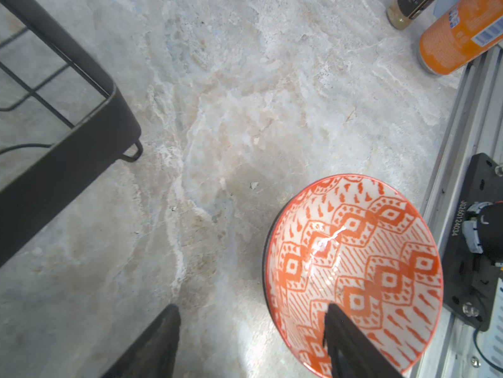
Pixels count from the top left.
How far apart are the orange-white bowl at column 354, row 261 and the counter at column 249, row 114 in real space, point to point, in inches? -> 6.3in
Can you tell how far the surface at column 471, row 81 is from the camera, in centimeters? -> 31.9cm
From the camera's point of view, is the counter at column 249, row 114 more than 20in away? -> no
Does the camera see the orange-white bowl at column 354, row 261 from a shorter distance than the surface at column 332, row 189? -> no
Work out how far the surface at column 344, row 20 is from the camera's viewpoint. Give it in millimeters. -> 276mm
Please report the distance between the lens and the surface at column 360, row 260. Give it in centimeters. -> 17.4cm
